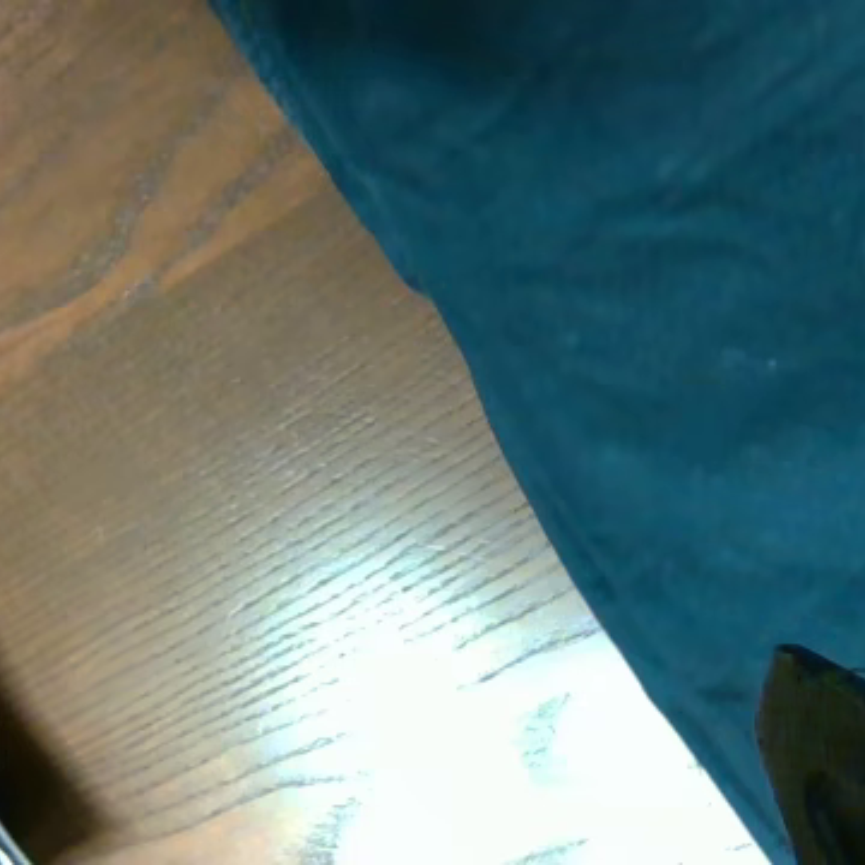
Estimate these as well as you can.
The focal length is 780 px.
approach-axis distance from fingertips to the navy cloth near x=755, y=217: 15.4 cm
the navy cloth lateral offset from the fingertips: 10.9 cm to the right
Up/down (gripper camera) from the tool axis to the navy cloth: up
